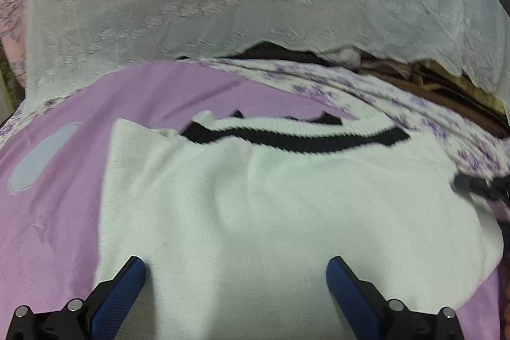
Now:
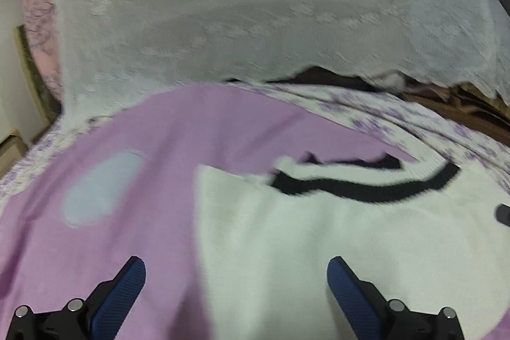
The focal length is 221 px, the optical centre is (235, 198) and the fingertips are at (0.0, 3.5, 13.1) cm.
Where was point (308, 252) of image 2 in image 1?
[211, 195]
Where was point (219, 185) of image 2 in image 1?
[130, 135]
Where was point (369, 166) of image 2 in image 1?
[301, 121]
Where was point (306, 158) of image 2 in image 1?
[231, 114]
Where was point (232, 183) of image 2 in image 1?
[143, 133]
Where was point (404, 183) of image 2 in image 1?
[340, 136]
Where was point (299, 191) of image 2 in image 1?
[212, 139]
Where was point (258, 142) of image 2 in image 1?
[188, 105]
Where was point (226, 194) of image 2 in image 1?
[137, 144]
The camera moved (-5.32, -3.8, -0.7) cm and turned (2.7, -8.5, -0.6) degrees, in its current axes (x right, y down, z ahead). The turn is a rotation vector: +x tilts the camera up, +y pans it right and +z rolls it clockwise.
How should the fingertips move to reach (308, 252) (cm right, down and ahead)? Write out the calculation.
Match in image 1: (211, 195)
Lens distortion: too large to triangulate
Estimated depth ~ 16.9 cm
Right of the camera ~ 5.9 cm
Down from the camera ~ 4.4 cm
Offset = (right, down, depth) - fingertips = (5.9, 4.4, 16.9) - (0.0, 3.5, 13.1) = (5.9, 0.9, 3.8) cm
Is that point where the fingertips would close? no
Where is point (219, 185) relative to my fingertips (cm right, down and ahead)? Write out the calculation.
Match in image 1: (130, 135)
Lens distortion: too large to triangulate
Estimated depth ~ 20.4 cm
Right of the camera = (x - centre x) * depth / focal length = (219 - 235) * 20.4 / 221 = -1.5 cm
Down from the camera = (y - centre y) * depth / focal length = (185 - 198) * 20.4 / 221 = -1.2 cm
Offset = (right, down, depth) - fingertips = (-1.5, -1.2, 20.4) - (0.0, 3.5, 13.1) = (-1.5, -4.7, 7.3) cm
Is that point where the fingertips would close? no
